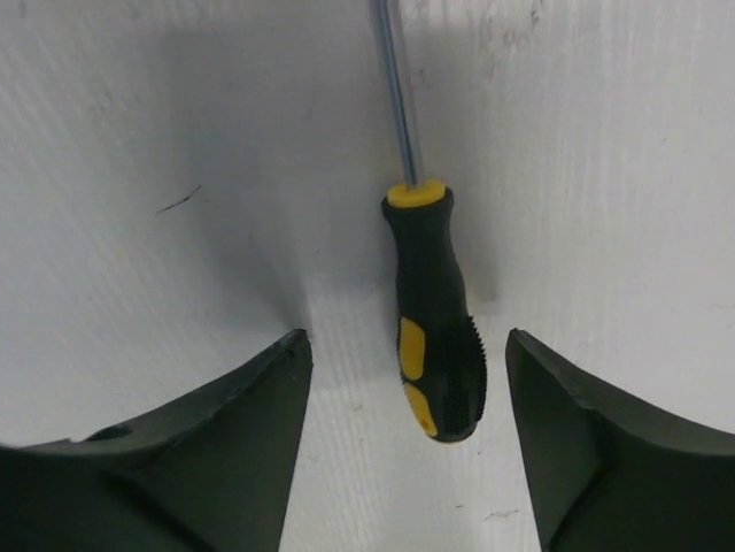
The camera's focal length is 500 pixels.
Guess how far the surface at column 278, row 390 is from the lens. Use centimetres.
Around 11.6 cm.
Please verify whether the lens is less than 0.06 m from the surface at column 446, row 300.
No
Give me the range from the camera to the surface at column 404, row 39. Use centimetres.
Somewhere near 11.2 cm.
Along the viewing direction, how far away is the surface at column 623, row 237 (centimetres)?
14.6 cm.
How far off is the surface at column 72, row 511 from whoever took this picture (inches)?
2.1 in, roughly.
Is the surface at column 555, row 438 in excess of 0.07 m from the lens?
Yes
